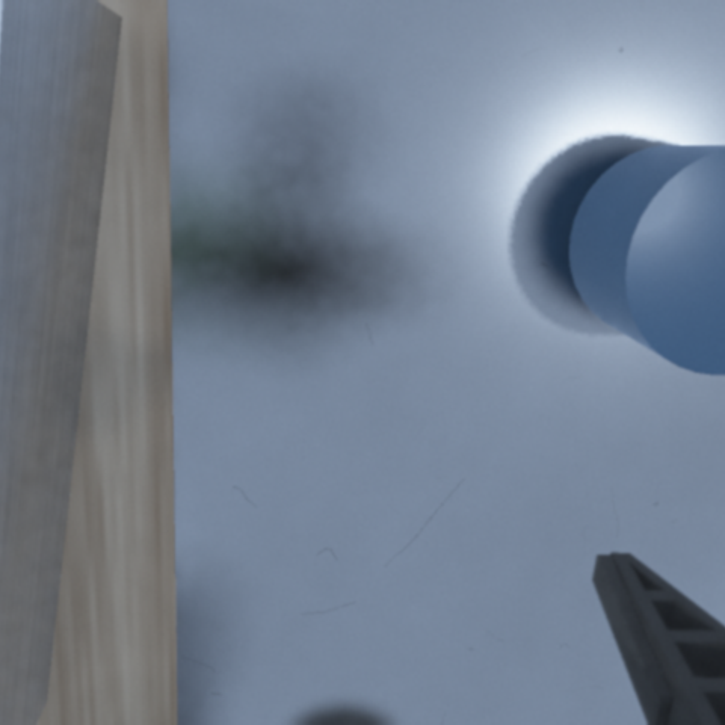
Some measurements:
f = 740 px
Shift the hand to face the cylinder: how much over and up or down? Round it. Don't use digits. ten centimetres to the right / two centimetres up
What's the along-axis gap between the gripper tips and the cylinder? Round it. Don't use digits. nine centimetres
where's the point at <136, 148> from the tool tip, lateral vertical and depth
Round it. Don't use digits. five centimetres to the left / four centimetres up / thirteen centimetres forward
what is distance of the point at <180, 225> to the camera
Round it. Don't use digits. twenty-two centimetres
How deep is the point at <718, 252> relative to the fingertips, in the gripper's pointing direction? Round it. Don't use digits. nine centimetres
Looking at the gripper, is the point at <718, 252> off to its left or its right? right
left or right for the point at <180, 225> left
